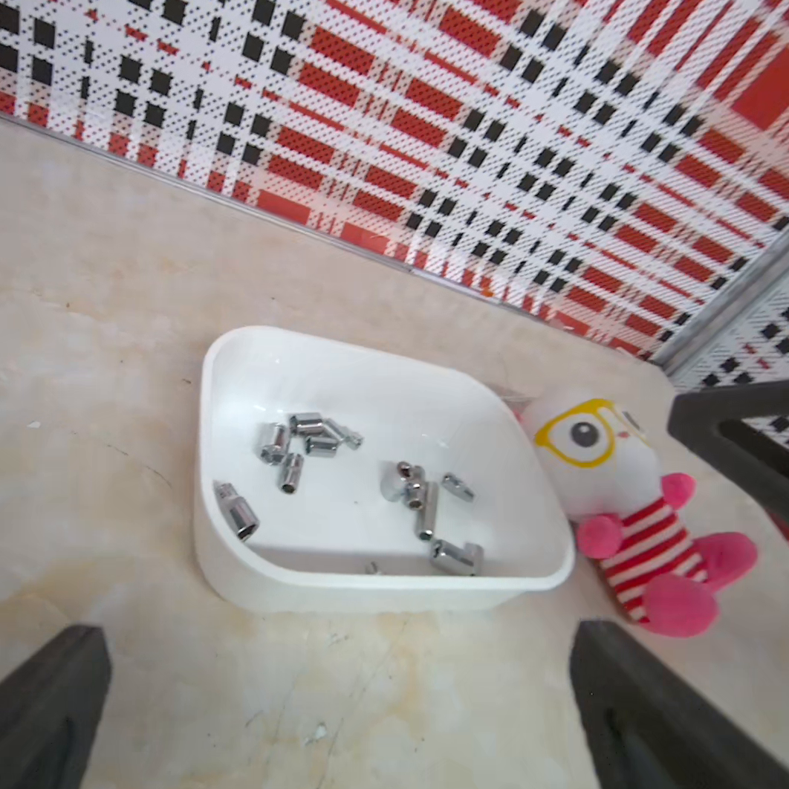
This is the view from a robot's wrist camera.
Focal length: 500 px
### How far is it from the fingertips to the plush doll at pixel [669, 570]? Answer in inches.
14.9 inches.

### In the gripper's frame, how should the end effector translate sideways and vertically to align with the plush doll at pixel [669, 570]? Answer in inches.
Right: 9.6 inches, down: 8.0 inches.

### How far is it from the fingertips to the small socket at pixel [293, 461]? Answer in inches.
9.9 inches.

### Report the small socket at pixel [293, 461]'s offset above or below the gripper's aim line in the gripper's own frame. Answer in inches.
Down: 4.8 inches.

